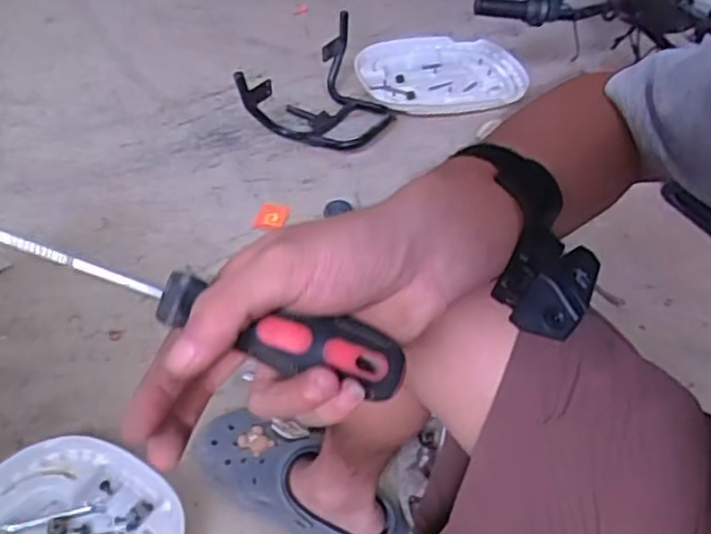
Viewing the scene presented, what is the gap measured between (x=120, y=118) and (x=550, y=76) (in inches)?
37.12

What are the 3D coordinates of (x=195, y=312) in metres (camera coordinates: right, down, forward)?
(-0.060, 0.017, 0.254)

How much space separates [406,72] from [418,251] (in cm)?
131.2

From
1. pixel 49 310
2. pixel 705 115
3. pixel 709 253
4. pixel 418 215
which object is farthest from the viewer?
pixel 709 253

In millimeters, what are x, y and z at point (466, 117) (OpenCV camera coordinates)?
(229, -309, 1400)

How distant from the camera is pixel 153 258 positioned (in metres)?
1.097

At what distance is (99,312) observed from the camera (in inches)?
39.13

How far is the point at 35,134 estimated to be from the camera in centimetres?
133.0

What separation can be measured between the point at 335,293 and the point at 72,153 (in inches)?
46.38

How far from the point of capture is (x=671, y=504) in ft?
1.382

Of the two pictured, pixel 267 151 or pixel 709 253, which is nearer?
pixel 709 253

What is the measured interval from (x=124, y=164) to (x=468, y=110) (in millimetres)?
699

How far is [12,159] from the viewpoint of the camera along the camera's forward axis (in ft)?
4.155

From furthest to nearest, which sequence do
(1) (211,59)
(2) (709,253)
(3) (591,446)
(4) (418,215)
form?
(1) (211,59)
(2) (709,253)
(3) (591,446)
(4) (418,215)

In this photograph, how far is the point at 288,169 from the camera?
1.280 meters

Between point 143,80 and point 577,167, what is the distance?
1.304 metres

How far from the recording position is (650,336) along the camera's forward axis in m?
1.014

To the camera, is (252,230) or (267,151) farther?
(267,151)

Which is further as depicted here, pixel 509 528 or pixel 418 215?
pixel 509 528

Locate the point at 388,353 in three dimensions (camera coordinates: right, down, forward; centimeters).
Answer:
(1.4, 3.6, 28.5)

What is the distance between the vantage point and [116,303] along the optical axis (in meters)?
1.003

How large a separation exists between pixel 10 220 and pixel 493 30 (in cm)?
122.5

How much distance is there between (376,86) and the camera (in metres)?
1.487
